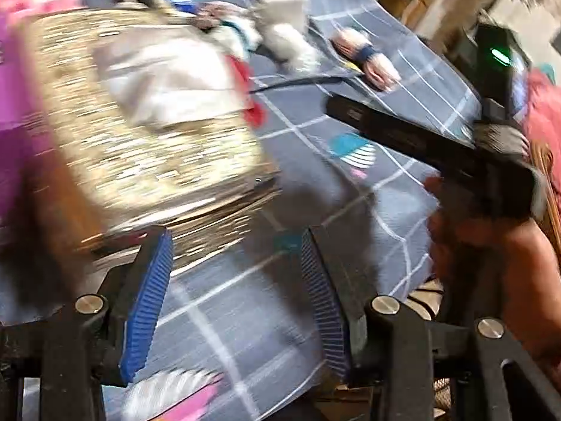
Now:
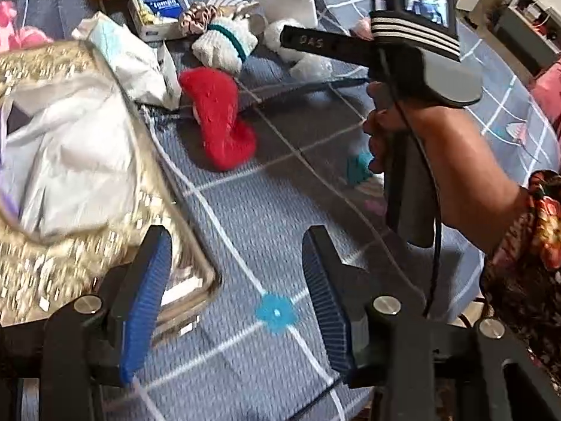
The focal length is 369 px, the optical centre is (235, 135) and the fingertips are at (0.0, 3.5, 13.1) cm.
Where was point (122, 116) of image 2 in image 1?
[215, 56]
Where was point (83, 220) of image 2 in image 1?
[198, 118]
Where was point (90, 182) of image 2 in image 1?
[199, 96]
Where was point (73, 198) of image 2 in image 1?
[185, 105]
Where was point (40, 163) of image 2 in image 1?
[148, 84]
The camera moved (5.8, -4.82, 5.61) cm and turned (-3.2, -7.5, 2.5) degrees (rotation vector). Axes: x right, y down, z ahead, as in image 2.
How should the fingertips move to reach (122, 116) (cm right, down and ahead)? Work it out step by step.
Same point in image 1: (215, 56)
Lens distortion: small
Without the rotation = (215, 56) rotated by (3.2, 7.5, -2.5) degrees = (259, 34)
Shift in x = 259 − 122 = 137 px
Pixels from centre = 259 − 235 = 24 px
Depth = (focal length × move right − pixels from centre × move ahead) / shift = (369 × 5.8 − 24 × 5.61) / 137 = (2140.2 − 134.64) / 137 = 2005.56 / 137 = 14.6 cm
Right of the camera = (x − centre x) × depth / focal length = (122 − 235) × 14.6 / 369 = -4.5 cm
Down from the camera = (y − centre y) × depth / focal length = (116 − 135) × 14.6 / 369 = -0.8 cm
Offset = (right, down, depth) − fingertips = (-4.5, -0.8, 14.6) − (0.0, 3.5, 13.1) = (-4.5, -4.3, 1.5) cm
If I closed now, would that point be between the fingertips? no
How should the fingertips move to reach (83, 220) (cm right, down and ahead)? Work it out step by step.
Same point in image 1: (198, 118)
Lens distortion: large, but it has little effect on this depth
Without the rotation = (198, 118) rotated by (3.2, 7.5, -2.5) degrees = (245, 98)
Shift in x = 245 − 83 = 162 px
Pixels from centre = 245 − 235 = 10 px
Depth = (focal length × move right − pixels from centre × move ahead) / shift = (369 × 5.8 − 10 × 5.61) / 162 = (2140.2 − 56.1) / 162 = 2084.1 / 162 = 12.9 cm
Right of the camera ≈ -5.7 cm
Down from the camera ≈ 3.2 cm
Offset = (right, down, depth) − fingertips = (-5.7, 3.2, 12.9) − (0.0, 3.5, 13.1) = (-5.7, -0.3, -0.2) cm
If I closed now, would that point be between the fingertips? no
